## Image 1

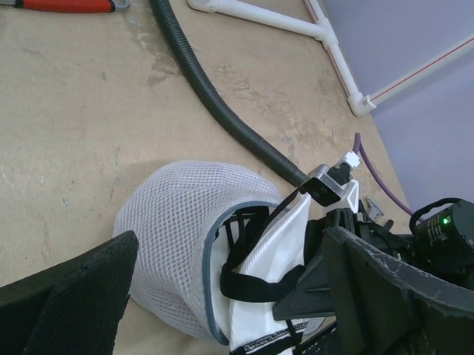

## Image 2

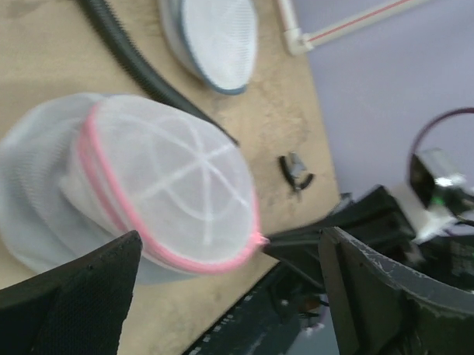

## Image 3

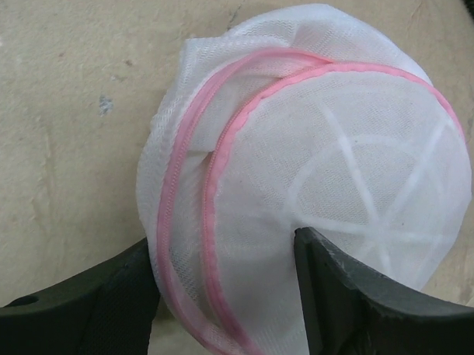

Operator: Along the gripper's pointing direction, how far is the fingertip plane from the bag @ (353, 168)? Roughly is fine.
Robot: 22 mm.
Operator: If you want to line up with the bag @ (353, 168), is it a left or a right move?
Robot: Right.
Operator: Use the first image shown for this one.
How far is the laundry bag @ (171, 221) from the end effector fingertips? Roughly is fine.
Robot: 134 mm.
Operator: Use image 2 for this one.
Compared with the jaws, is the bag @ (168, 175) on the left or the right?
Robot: Left.
